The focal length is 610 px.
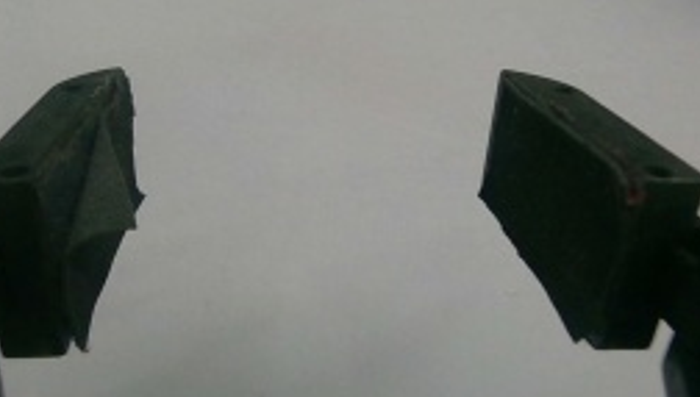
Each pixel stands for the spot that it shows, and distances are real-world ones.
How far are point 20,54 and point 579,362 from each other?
0.701ft

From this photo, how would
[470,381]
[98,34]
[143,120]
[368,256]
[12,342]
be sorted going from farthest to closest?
1. [98,34]
2. [143,120]
3. [368,256]
4. [470,381]
5. [12,342]

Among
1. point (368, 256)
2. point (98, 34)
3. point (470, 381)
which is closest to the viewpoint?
point (470, 381)

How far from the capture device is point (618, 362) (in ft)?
0.562

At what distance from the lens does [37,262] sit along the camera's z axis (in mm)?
75

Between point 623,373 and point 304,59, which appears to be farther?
point 304,59

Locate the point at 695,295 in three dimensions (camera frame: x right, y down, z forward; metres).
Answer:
(0.042, 0.012, 0.079)

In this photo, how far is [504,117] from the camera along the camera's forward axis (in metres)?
0.104

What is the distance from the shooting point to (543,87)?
3.99 inches

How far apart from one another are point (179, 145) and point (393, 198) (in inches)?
2.85

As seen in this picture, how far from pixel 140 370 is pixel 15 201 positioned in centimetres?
8.2

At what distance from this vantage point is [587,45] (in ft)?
0.946

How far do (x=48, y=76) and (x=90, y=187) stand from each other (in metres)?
0.146

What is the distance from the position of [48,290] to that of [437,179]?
149mm

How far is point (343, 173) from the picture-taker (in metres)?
0.201

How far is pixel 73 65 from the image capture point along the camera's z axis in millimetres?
214

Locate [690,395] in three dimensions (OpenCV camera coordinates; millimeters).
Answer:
(40, 23, 77)

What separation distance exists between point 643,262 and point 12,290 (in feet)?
0.270

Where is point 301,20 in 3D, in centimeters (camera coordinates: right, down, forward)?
(-2.2, -7.9, 26.2)

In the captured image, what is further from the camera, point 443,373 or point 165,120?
point 165,120

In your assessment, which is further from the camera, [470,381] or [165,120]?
[165,120]

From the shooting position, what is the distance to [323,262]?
0.574 feet

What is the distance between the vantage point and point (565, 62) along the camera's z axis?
10.80 inches
